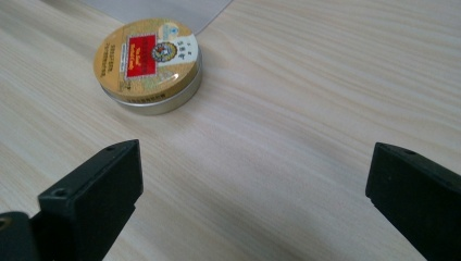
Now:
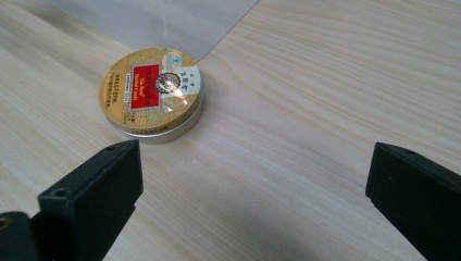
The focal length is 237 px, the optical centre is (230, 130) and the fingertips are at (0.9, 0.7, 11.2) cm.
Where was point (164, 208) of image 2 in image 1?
[162, 177]
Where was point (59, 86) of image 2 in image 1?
[54, 61]
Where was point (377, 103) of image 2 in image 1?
[380, 73]
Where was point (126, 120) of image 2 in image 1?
[122, 88]
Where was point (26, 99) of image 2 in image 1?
[20, 75]
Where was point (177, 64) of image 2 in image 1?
[174, 34]
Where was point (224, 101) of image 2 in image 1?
[223, 73]
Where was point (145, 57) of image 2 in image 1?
[140, 28]
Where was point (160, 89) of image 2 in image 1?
[156, 58]
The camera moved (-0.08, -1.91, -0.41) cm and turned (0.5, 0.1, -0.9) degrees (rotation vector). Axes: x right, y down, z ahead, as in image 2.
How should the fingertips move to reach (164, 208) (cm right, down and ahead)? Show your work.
In image 1: (162, 177)
Lens distortion: small
Corrected for the turn = (162, 177) rotated by (-0.5, -0.1, 0.9) degrees = (161, 178)
Disparity in y = 178 − 208 = -30 px
Pixels from centre = 178 − 130 = 48 px
Depth = (focal length × move down − pixels from centre × move ahead) ÷ disparity = (237 × (-1.91) − 48 × (-0.41)) ÷ (-30) = (-452.67 − (-19.68)) ÷ (-30) = -432.99 ÷ (-30) = 14.4 cm
Right of the camera = (x − centre x) × depth ÷ focal length = (164 − 230) × 14.4 ÷ 237 = -4.0 cm
Down from the camera = (y − centre y) × depth ÷ focal length = (208 − 130) × 14.4 ÷ 237 = 4.7 cm
Offset = (right, down, depth) − fingertips = (-4.0, 4.7, 14.4) − (0.9, 0.7, 11.2) = (-4.9, 4.0, 3.2) cm
Between the fingers? no
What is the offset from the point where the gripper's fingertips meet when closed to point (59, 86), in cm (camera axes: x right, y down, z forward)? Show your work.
In image 1: (54, 61)
Lens distortion: small
Corrected for the turn = (54, 61) rotated by (-0.5, -0.1, 0.9) degrees = (55, 60)
Disparity in y = 60 − 86 = -26 px
Pixels from centre = 60 − 130 = -70 px
Depth = (focal length × move down − pixels from centre × move ahead) ÷ disparity = (237 × (-1.91) − (-70) × (-0.41)) ÷ (-26) = (-452.67 − 28.7) ÷ (-26) = -481.37 ÷ (-26) = 18.5 cm
Right of the camera ≈ -13.5 cm
Down from the camera ≈ -3.5 cm
Offset = (right, down, depth) − fingertips = (-13.5, -3.5, 18.5) − (0.9, 0.7, 11.2) = (-14.4, -4.2, 7.3) cm
Between the fingers? no
